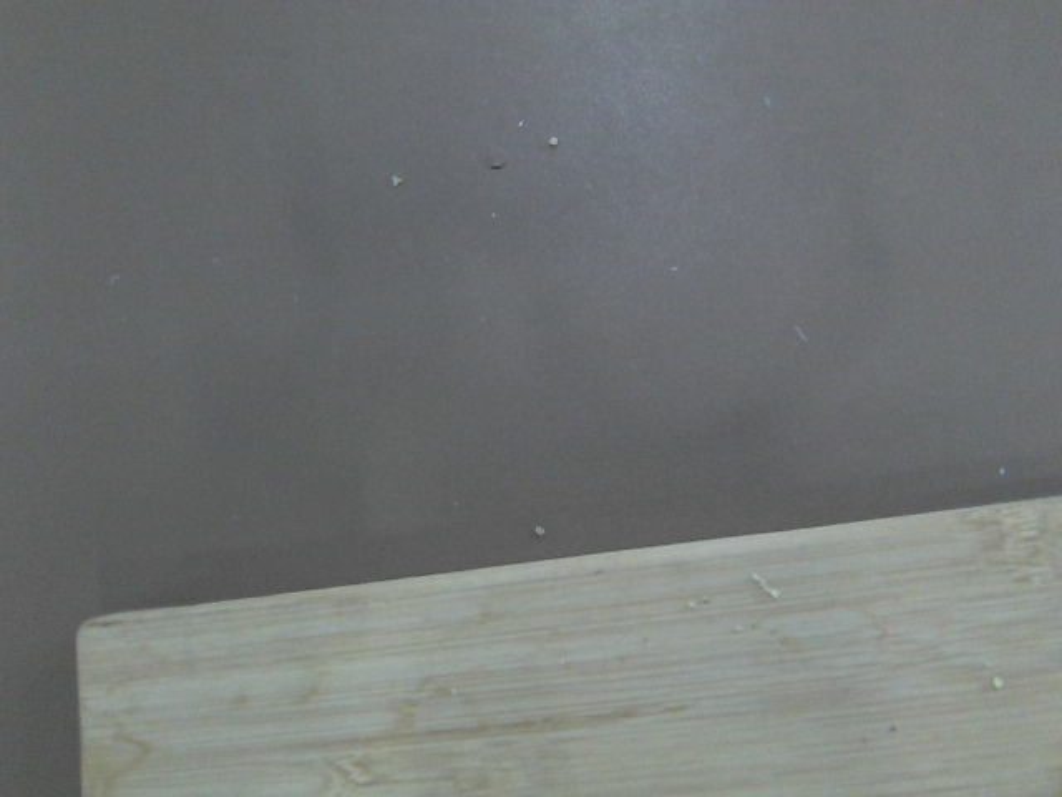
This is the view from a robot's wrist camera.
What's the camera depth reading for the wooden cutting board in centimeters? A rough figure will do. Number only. 19
